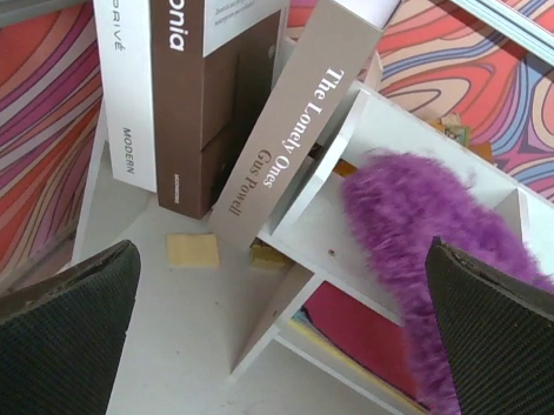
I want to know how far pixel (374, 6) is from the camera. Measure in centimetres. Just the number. 29.5
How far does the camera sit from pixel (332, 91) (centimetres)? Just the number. 29.5
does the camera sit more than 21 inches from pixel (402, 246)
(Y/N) N
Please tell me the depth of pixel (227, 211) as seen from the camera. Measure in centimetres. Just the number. 39.0
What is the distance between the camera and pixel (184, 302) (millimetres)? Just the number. 637
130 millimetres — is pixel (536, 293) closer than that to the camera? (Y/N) Y
